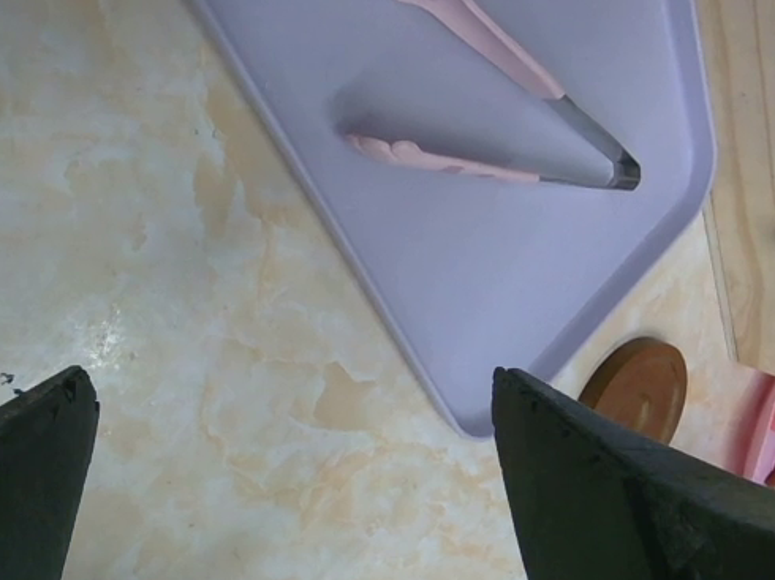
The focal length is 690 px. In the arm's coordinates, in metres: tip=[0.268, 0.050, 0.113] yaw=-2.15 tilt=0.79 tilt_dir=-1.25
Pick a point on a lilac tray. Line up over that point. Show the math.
Lilac tray: at (495, 250)
Where the gripper would land: (134, 283)
Gap right in the image ≈ 0.175 m
Gap up in the image ≈ -0.008 m (as if seen from straight overhead; perspective puts the point's pixel above the landing spot)
Image right, in the arm's axes = (cos(yaw), sin(yaw)) = (cos(-2.15), sin(-2.15)) = (-0.547, -0.837)
Image up, in the arm's axes = (-sin(yaw), cos(yaw)) = (0.837, -0.547)
Move = gap right · image right + gap up · image up = 0.175 · (-0.547, -0.837) + (-0.008) · (0.837, -0.547) = (-0.102, -0.142) m
Goal = tip + move = (0.268, 0.050) + (-0.102, -0.142) = (0.166, -0.092) m
Distance to move = √((-0.102)² + (-0.142)²) = 0.175 m
Lined up before moving (within 0.02 m)? 0.175 ≥ 0.02, so no
